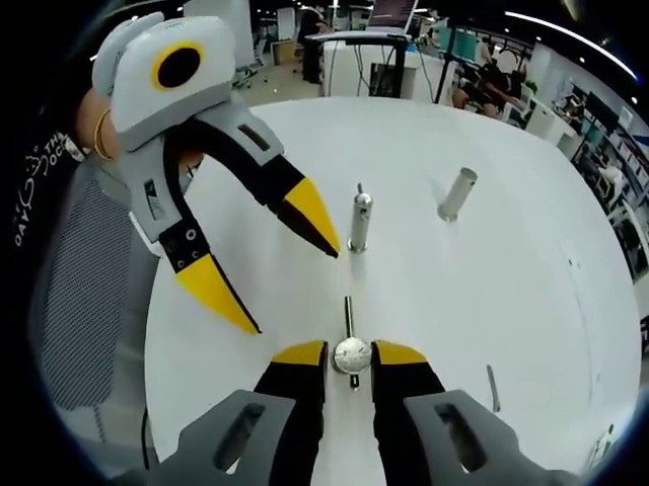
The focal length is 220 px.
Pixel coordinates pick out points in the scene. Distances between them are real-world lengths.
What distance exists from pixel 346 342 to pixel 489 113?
7.559 ft

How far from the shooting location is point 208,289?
8.3 centimetres

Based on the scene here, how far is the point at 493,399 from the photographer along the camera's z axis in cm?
11.9

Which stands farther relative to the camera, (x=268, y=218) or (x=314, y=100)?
(x=314, y=100)

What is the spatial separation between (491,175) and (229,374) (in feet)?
1.42

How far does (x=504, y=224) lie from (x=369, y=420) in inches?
10.81

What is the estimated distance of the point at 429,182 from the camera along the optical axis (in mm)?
256

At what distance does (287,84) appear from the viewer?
8.587 feet

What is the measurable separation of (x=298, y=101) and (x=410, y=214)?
1.274 feet

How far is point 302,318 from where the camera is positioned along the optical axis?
0.17m

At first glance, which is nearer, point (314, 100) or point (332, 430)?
point (332, 430)

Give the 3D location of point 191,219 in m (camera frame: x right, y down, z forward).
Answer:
(-0.071, -0.014, 0.086)

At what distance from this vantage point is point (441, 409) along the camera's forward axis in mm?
44

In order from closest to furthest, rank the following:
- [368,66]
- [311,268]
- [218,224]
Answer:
[311,268], [218,224], [368,66]

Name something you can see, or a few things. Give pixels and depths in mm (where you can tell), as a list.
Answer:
- cotter pin (349, 315)
- upright metal pin (353, 353): 96 mm

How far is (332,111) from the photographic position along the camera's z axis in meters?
0.37

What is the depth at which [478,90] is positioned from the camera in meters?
1.32

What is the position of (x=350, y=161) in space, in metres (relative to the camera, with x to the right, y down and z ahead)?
(0.016, -0.116, 0.274)
